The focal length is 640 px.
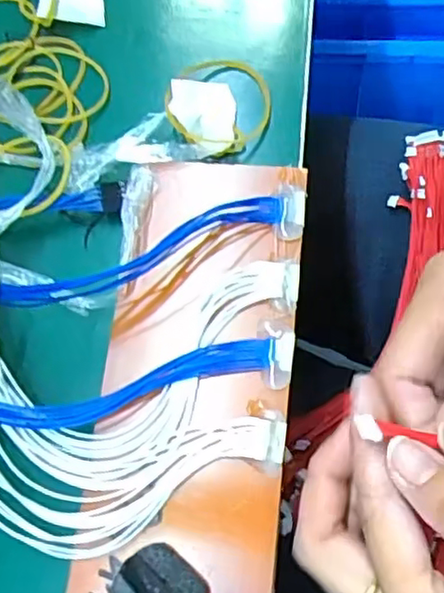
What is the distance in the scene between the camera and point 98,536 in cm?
23.3

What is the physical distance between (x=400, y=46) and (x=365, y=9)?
0.297 ft

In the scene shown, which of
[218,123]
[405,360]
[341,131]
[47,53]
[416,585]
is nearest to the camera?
[416,585]

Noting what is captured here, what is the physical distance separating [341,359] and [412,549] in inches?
10.78

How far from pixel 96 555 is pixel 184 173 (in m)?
0.16

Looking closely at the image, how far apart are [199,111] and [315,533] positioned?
0.599ft

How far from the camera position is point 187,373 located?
0.25m

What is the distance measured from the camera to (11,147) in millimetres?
301

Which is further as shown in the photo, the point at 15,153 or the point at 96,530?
the point at 15,153

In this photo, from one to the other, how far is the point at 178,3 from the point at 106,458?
0.53 meters

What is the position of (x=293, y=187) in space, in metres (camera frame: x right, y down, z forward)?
(0.030, -0.046, 0.268)

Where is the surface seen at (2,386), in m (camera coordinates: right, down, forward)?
(-0.084, 0.034, 0.251)

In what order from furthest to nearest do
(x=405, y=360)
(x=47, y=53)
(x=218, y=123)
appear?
(x=47, y=53) > (x=218, y=123) > (x=405, y=360)

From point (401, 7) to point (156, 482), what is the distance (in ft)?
2.08

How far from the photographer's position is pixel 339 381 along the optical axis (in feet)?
1.51

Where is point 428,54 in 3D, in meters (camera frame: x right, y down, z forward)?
(0.209, -0.244, 0.640)

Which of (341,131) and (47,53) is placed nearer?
(47,53)

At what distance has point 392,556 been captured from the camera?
0.661ft

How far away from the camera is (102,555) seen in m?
0.23

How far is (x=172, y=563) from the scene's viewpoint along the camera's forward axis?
224mm

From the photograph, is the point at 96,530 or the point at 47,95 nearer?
the point at 96,530

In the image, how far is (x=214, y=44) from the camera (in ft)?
2.24

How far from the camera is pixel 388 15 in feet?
2.30
